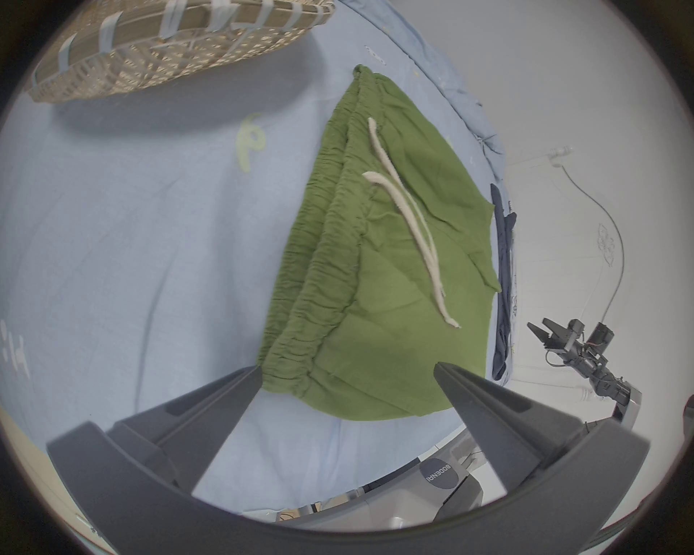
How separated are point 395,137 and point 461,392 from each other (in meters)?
0.200

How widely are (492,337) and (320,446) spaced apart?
0.540m

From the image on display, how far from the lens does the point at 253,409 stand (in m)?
0.094

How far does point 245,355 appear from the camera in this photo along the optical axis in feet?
0.318

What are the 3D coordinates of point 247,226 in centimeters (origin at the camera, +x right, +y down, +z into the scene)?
(-6.1, -3.1, 10.3)

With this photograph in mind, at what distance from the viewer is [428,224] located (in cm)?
20.6

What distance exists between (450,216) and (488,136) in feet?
2.560

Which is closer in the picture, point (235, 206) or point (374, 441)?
point (235, 206)

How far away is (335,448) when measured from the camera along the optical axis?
4.94 inches

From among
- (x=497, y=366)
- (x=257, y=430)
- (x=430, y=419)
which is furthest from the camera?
(x=497, y=366)

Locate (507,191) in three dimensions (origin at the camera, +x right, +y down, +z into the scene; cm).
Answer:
(103.7, -55.9, 91.6)

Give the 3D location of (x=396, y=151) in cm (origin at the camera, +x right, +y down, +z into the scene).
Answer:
(4.6, -11.9, 15.3)

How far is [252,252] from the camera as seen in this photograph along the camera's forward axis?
0.105 m

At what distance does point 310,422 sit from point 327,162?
7.47 inches

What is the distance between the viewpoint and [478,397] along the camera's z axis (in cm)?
5.6

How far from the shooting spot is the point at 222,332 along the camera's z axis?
90mm

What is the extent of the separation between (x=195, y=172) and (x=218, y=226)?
3.8 cm

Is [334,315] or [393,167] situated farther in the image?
[393,167]

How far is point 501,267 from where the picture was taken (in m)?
0.529

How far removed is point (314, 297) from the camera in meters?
0.102

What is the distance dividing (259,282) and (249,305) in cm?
1.5

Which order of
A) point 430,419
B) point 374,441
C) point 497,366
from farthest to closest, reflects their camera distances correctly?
point 497,366
point 430,419
point 374,441
